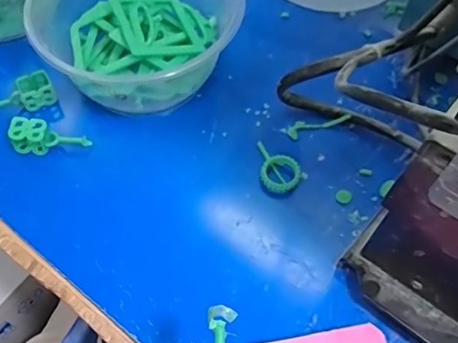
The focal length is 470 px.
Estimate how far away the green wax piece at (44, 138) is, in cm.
31.4
